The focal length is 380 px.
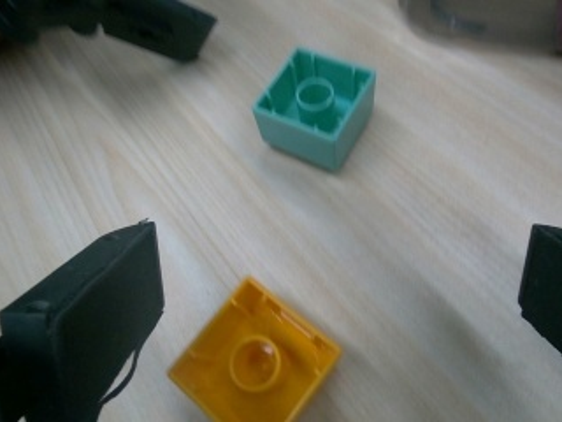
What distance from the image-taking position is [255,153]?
0.149 m

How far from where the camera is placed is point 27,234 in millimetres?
149

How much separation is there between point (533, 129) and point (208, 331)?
0.434 feet

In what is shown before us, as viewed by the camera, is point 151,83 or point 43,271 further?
point 151,83

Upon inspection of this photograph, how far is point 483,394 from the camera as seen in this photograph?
0.334 ft

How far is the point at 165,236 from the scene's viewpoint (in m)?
0.139

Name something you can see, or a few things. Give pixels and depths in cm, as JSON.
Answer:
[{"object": "teal brick", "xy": [315, 106], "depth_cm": 13.7}, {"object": "orange brick", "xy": [253, 364], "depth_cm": 9.9}]

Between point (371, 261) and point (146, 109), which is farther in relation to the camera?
point (146, 109)

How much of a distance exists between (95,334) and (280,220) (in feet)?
0.260

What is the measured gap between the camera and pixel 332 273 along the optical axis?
12.4 centimetres

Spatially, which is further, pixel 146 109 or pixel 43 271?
pixel 146 109

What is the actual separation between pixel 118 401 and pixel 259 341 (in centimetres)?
5.2

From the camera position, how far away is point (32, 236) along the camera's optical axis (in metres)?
0.148

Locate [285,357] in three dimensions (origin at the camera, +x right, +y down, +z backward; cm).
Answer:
(0.1, 3.9, -10.1)

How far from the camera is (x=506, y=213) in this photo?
0.123 meters

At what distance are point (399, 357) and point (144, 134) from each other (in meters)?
0.129

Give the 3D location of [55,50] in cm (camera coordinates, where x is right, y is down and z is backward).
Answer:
(-11.1, -8.0, -19.5)

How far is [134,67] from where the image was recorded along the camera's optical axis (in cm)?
18.2
